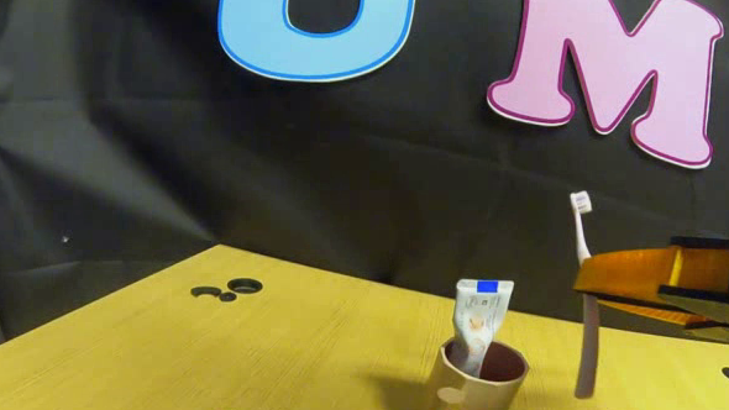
How far from the camera would you say the toothpaste seen at (478,320) is? (Unit: cm)
27.8cm.
How far from the camera would you say the wooden counter seen at (78,389) is? (Unit: cm)
24.3cm.
How far from the camera would you say the black cloth wall seen at (115,140) is? (Unit: cm)
56.6cm.
How far from the camera would you say the point at (393,348) is? (Unit: cm)
41.1cm.
